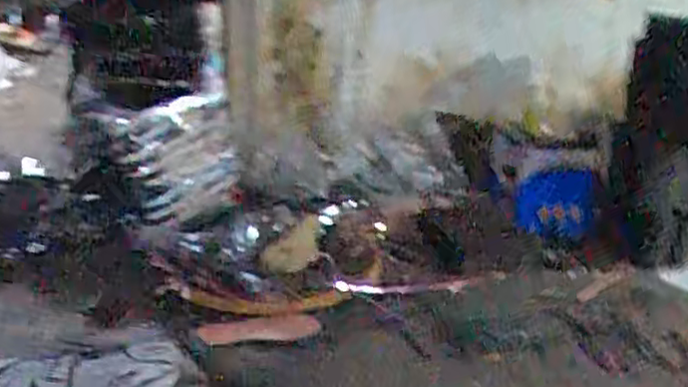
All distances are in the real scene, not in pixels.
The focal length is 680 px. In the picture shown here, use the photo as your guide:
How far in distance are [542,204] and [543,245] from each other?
0.094m

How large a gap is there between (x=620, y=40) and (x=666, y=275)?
1077 mm

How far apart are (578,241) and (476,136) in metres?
0.337

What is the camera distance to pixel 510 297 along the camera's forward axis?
159.5 cm

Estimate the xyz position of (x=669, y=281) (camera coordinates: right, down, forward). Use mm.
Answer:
(758, 206, 1585)

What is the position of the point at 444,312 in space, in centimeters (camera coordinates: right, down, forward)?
(20.8, 24.8, 141.3)

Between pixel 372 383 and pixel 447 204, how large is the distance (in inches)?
21.80

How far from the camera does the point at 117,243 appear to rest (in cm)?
44.8

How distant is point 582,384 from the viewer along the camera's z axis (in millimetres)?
1324

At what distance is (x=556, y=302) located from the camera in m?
1.532

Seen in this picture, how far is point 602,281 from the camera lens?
1.521 meters

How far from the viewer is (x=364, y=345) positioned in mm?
1387

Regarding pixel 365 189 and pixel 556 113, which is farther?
pixel 556 113

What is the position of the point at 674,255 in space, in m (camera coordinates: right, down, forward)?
(0.783, 0.148, 1.611)

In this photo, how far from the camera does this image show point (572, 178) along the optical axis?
154.3 cm

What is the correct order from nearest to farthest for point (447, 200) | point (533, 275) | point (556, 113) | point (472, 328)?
point (472, 328), point (533, 275), point (447, 200), point (556, 113)

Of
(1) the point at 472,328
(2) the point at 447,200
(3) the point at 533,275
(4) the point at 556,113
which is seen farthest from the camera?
(4) the point at 556,113

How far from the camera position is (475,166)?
1687mm

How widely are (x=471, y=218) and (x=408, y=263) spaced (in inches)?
7.56

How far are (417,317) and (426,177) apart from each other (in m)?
0.440

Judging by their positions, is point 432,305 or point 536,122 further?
point 536,122

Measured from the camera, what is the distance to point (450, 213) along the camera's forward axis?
1.724 m
